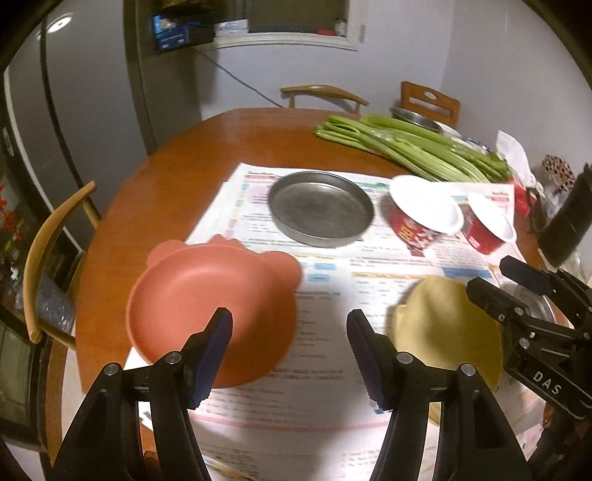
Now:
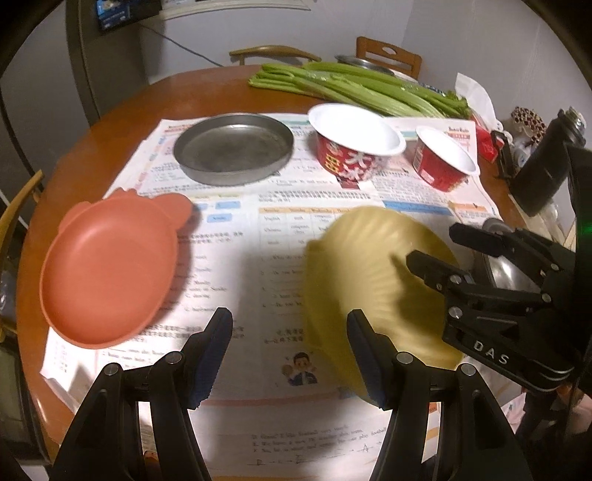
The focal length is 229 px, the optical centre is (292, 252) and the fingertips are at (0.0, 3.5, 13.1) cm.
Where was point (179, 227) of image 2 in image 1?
[292, 286]
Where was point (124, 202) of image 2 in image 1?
[227, 251]
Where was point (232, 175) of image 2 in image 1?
[325, 239]
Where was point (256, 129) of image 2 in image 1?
[336, 190]
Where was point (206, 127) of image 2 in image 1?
[291, 181]
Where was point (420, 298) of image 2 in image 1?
[474, 349]
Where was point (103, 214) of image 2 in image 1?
[202, 258]
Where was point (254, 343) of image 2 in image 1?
[350, 383]
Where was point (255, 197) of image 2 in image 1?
[347, 261]
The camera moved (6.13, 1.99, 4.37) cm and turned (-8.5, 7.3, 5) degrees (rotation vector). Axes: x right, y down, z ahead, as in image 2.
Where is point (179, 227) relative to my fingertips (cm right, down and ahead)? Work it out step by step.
Same point in image 1: (292, 286)
Lens distortion: too large to triangulate
Depth by eye ≈ 15.5 cm
Right of the camera ≈ -8.4 cm
Down from the camera ≈ -1.9 cm
From the fingertips = (right, down, depth) − fingertips = (-8.4, -1.9, 15.5) − (0.0, 3.5, 13.1) = (-8.4, -5.4, 2.4) cm
Between the fingers? no
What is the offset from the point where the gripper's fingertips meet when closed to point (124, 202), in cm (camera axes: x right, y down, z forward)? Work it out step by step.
Same point in image 1: (227, 251)
Lens distortion: too large to triangulate
Depth by eye ≈ 16.2 cm
Right of the camera ≈ -15.2 cm
Down from the camera ≈ -4.6 cm
From the fingertips = (right, down, depth) − fingertips = (-15.2, -4.6, 16.2) − (0.0, 3.5, 13.1) = (-15.2, -8.1, 3.1) cm
Between the fingers? no
